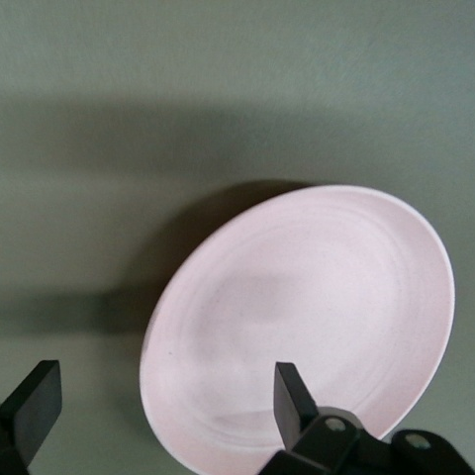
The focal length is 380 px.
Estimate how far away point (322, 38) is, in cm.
19.2
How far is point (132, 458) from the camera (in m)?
0.261
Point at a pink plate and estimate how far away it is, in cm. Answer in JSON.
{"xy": [307, 318], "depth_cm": 25.1}
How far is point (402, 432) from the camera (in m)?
0.103
